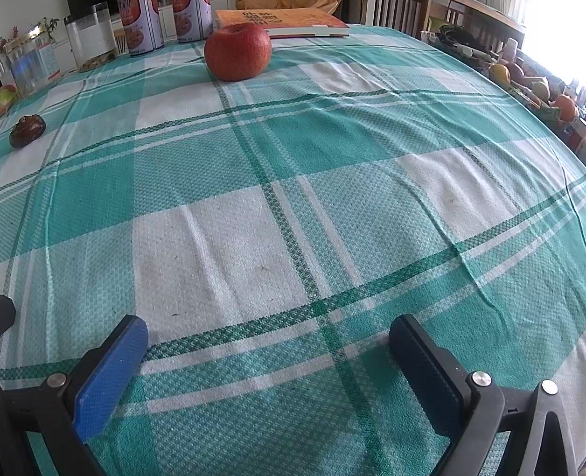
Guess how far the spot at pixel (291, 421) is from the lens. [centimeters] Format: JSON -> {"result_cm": 9.0}
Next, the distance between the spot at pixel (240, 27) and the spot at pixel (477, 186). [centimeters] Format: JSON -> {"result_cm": 25.6}
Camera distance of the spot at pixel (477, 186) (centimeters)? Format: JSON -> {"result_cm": 17.4}
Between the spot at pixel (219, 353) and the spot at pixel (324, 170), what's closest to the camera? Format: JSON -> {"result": "spot at pixel (219, 353)"}
